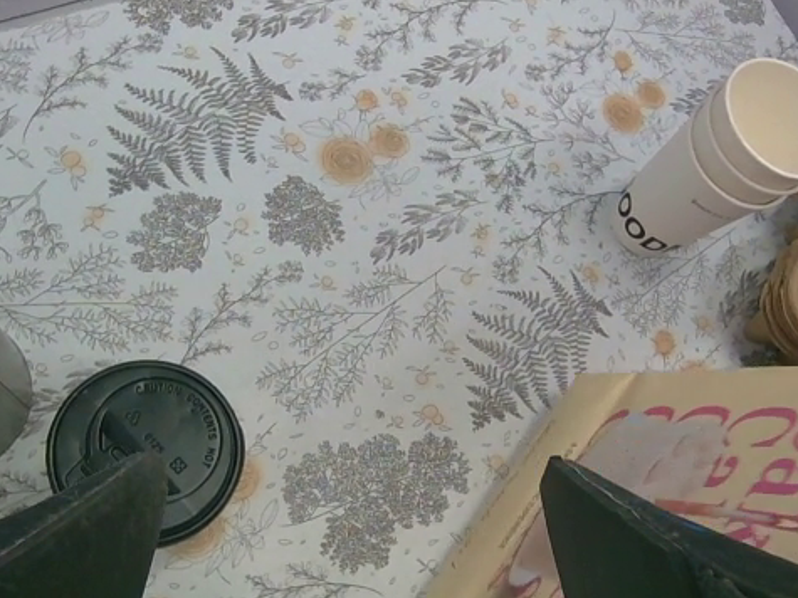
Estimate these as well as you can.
Is the white paper cup @ (778, 130) leftward or rightward of the gripper? Reply in plain English. Answer: I'd say right.
How far would my fingertips travel in a straight line to get to the lid @ (158, 407)? Round it. Reply in plain English. Answer: It measures 19 cm.
Looking at this photo, what's the depth of the white paper cup @ (778, 130)? Round it. Reply in plain English. Answer: 42 cm from the camera.
